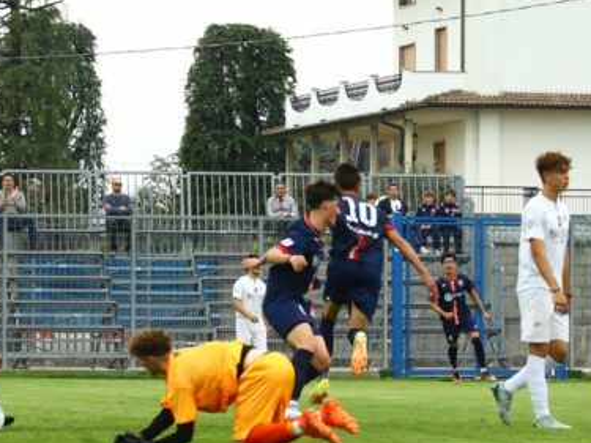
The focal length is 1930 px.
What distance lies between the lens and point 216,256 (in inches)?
1433

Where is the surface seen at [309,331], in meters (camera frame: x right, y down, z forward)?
(0.11, 0.85, 14.98)

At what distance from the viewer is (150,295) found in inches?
1411

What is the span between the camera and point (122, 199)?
35.8 metres

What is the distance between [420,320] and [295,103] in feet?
140

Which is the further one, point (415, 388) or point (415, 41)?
point (415, 41)

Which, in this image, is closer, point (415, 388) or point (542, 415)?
point (542, 415)

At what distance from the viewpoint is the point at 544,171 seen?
1564cm

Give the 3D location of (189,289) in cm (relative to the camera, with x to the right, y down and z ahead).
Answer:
(-197, 127, 3618)

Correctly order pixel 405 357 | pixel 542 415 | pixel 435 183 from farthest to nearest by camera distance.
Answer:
pixel 435 183 → pixel 405 357 → pixel 542 415

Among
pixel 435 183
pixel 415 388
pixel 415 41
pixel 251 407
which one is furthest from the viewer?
pixel 415 41

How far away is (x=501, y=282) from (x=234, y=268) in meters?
5.29

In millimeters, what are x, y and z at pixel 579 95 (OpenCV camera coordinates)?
(9649, -4291, 65641)

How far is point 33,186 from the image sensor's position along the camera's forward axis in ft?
123

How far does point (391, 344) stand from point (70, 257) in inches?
250

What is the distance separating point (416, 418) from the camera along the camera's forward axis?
17.5 metres

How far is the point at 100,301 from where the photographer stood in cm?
3534

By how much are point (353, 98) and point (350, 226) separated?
5251 centimetres

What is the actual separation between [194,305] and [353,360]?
20023 millimetres

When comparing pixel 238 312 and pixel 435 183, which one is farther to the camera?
pixel 435 183

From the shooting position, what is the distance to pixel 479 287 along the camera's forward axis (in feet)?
111

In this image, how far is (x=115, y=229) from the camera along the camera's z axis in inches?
1419

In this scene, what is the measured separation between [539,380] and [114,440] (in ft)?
12.2
